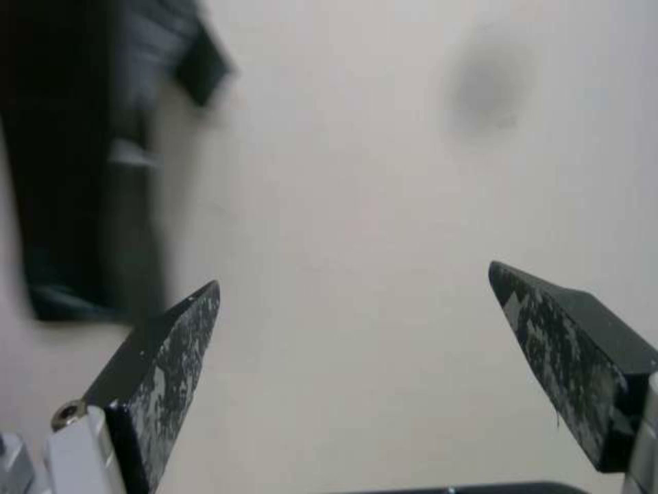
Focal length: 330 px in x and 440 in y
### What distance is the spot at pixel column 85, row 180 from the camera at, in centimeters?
35.5

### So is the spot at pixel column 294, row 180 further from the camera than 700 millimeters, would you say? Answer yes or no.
no

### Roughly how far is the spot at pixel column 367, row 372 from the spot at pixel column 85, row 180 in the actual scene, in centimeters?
35.3

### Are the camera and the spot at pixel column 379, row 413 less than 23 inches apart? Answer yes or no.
yes

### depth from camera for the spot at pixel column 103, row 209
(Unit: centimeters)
35.8

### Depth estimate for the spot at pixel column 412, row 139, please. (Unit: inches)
14.4

